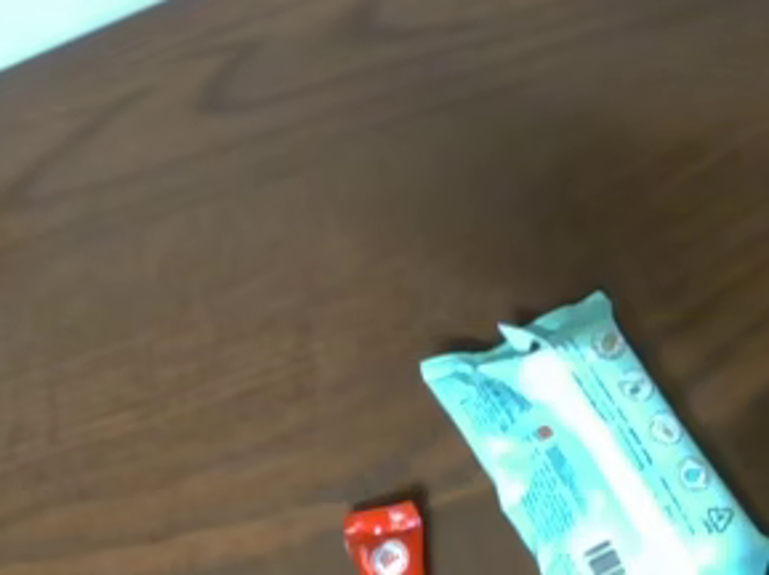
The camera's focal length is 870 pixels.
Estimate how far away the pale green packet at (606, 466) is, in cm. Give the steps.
Actual span ≈ 7.4 cm
Endpoints: (509, 518), (681, 427)
Span in pixels = √((681 - 509)² + (518 - 427)²) = 195 px
Distance = focal length × actual span / span in pixels = 870 × 7.4 / 195 = 33.0 cm
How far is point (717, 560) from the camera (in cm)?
31.3
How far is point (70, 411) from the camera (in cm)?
44.5
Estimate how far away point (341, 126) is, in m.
0.466
